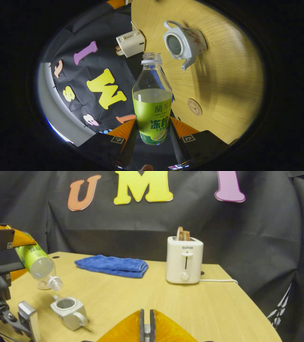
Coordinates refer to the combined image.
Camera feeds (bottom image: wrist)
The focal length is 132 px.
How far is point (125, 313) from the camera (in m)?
0.279
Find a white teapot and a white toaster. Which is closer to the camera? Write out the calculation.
White teapot: at (69, 312), depth ≈ 18.0 cm
White toaster: at (184, 260), depth ≈ 41.2 cm
Compare the depths: 18.0 < 41.2
Closer to the camera: white teapot
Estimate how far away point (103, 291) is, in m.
0.381
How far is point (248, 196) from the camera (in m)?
0.423
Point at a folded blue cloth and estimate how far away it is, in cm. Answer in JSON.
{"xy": [111, 265], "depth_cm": 56.2}
